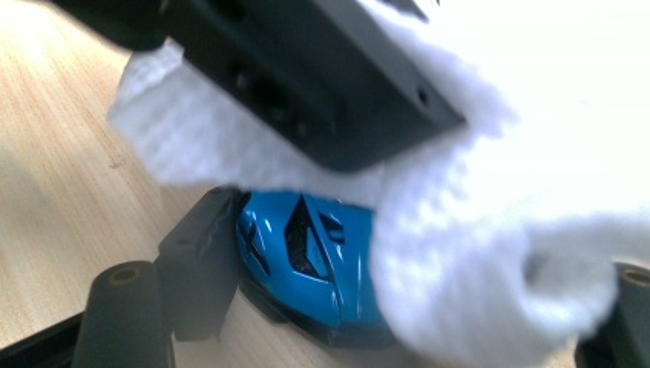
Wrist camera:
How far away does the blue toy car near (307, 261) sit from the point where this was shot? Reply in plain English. Approximately 80 millimeters.
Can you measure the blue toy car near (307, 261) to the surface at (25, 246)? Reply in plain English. Just about 97 millimeters.
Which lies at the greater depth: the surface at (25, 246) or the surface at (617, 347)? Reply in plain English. Farther: the surface at (25, 246)
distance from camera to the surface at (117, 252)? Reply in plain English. 106 millimeters or so.
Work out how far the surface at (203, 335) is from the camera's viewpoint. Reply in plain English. Approximately 69 millimeters.
